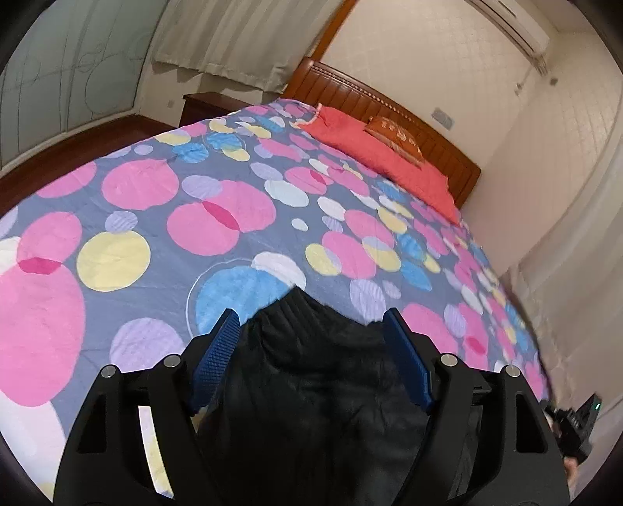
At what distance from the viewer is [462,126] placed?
3.982ft

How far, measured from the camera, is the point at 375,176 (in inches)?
37.42

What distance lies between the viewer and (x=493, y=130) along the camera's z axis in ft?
3.787

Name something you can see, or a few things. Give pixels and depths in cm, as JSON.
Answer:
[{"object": "large black jacket", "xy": [312, 382], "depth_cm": 22.4}, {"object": "dark nightstand", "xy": [206, 105], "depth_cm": 106.6}, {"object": "wooden headboard", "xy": [389, 105], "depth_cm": 120.6}]

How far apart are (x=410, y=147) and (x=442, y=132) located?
54.4 centimetres

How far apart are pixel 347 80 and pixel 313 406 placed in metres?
1.530

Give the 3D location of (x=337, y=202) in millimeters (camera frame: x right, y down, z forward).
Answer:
(65, -120, 571)

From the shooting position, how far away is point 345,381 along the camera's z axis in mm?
232

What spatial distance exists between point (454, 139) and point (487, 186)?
39.2 centimetres

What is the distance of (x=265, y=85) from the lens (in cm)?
120.8

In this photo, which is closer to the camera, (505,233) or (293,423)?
(293,423)

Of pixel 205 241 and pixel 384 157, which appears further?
pixel 384 157

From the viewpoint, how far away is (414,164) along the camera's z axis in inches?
41.43

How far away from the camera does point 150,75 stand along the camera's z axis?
3.903 ft

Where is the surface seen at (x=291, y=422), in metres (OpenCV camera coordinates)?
(-0.018, 0.161, 0.184)

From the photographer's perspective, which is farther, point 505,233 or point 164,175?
point 505,233

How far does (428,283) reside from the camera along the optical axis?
493 millimetres

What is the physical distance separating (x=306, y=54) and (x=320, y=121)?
539mm
